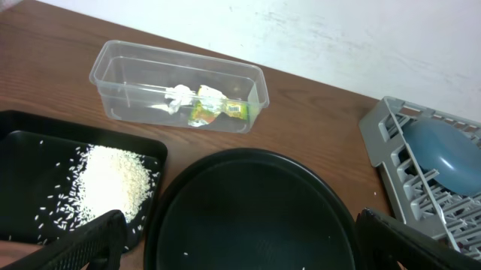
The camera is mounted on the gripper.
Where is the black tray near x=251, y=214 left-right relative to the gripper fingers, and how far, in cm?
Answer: 1.5 cm right.
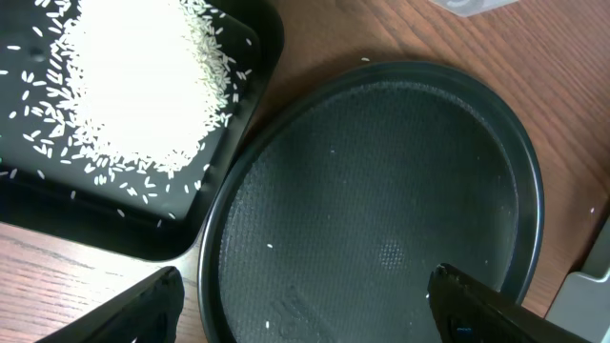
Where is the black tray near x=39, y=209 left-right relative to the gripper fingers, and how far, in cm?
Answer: 17.6 cm left.
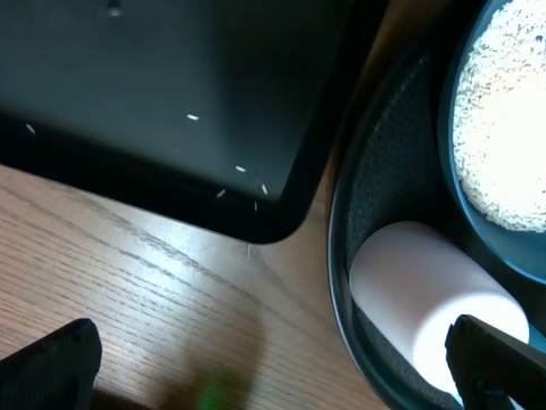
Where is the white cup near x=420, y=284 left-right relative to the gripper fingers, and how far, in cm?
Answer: 7.3 cm right.
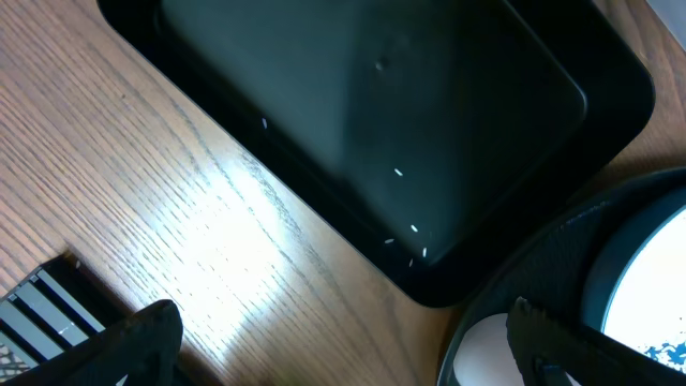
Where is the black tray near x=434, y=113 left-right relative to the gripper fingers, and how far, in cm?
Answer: 5.9 cm right.
